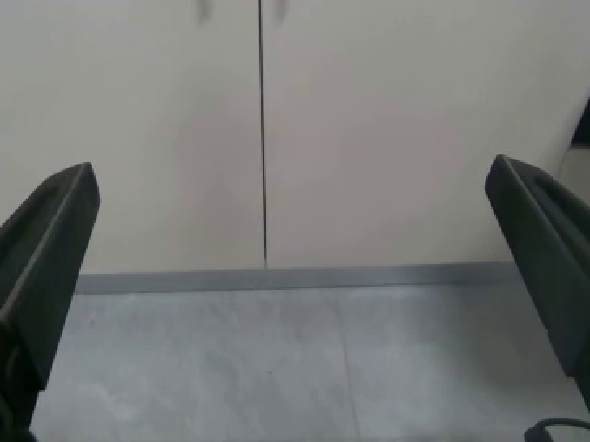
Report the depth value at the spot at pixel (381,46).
0.594 metres
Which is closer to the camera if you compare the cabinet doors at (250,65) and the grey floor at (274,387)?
The cabinet doors
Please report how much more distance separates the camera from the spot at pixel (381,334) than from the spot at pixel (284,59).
0.306 metres
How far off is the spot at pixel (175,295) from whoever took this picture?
0.935 metres
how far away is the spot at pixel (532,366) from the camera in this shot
0.873 metres
